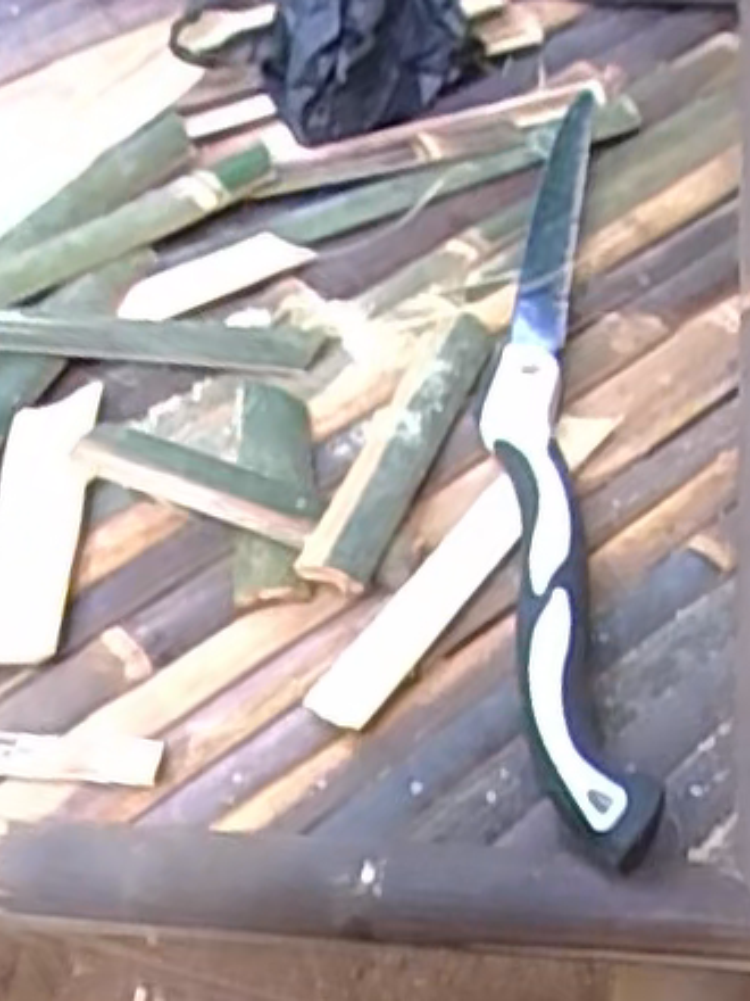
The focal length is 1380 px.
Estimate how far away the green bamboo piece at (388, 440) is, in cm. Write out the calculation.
Edges: (476, 316), (325, 585)
Physical size ≈ 18.0 cm
Apparent size = √((476 − 325)² + (585 − 316)²) = 308 px
Depth = focal length × physical size ÷ apparent size = 1380 × 18.0 ÷ 308 = 80.6 cm
